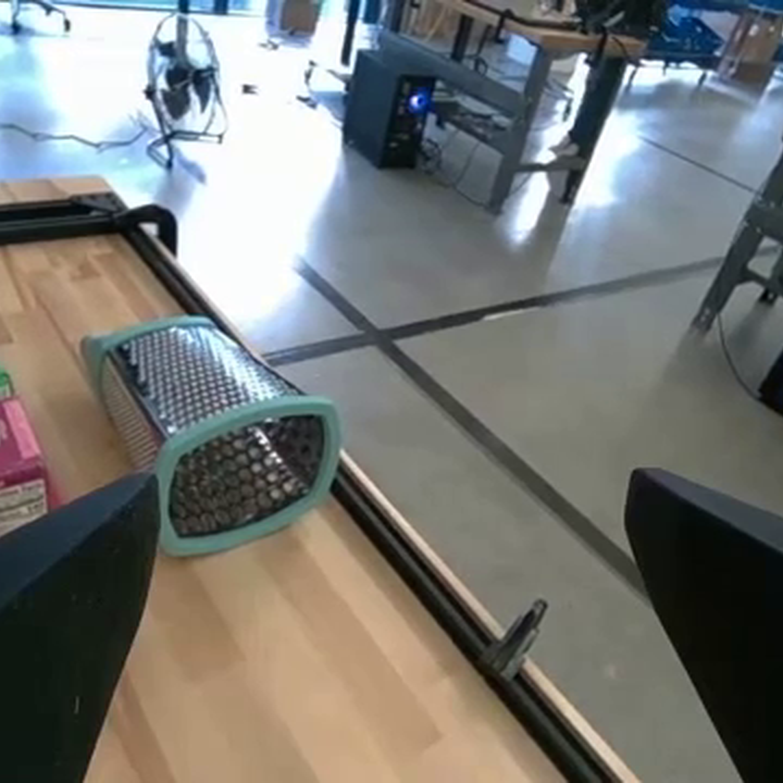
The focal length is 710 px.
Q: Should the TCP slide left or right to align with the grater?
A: For the grater, it's left.
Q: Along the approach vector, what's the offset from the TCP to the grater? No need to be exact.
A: 15 in along the approach axis.
